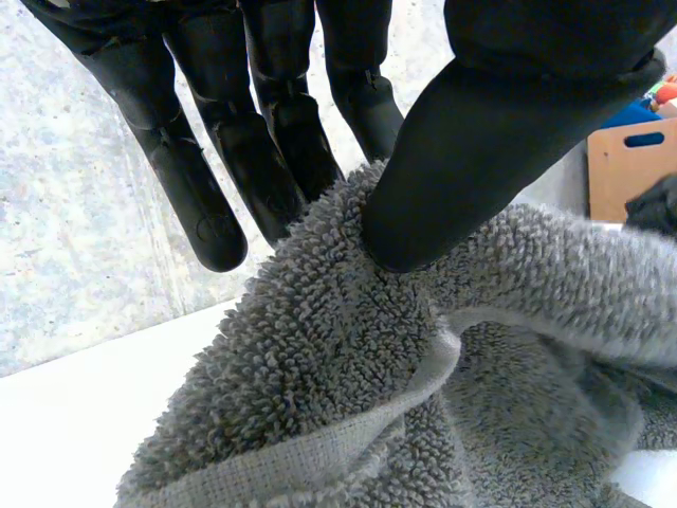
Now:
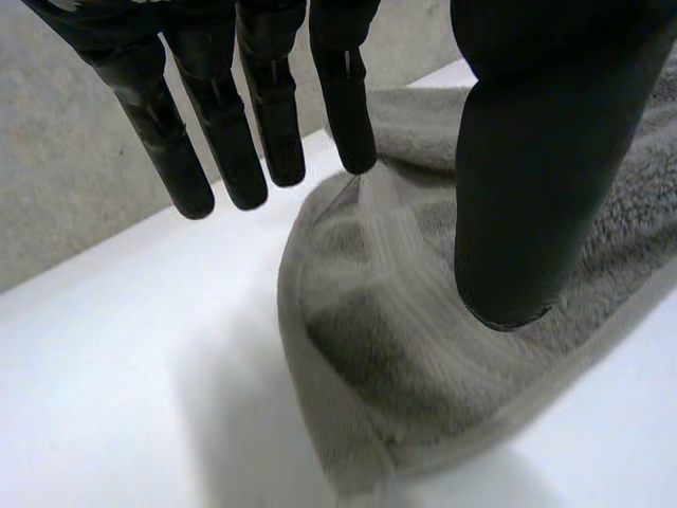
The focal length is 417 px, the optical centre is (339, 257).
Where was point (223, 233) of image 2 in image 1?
[45, 451]
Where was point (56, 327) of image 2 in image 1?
out of view
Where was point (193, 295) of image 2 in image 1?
out of view
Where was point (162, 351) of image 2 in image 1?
out of view
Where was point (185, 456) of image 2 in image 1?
out of view
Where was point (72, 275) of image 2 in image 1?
out of view
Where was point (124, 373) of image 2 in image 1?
out of view
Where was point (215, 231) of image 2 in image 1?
[40, 441]
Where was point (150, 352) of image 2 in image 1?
out of view
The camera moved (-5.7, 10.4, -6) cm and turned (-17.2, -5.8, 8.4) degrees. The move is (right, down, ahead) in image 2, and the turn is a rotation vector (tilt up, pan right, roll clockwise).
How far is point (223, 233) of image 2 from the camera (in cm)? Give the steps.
In image 1: (45, 451)
Lens distortion: small
Without the rotation = (45, 451) rotated by (17.2, 5.8, -8.4) degrees = (145, 339)
Parallax in y = 339 - 233 = 106 px
Pixels from centre = 339 - 257 = 82 px
Depth = (focal length × move down - pixels from centre × move ahead) / parallax = (417 × 10.4 - 82 × (-6)) / 106 = (4336.8 - (-492)) / 106 = 4828.8 / 106 = 45.6 cm
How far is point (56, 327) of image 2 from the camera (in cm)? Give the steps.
In image 1: out of view, so can't triangulate
Estimated depth ≈ 38.6 cm
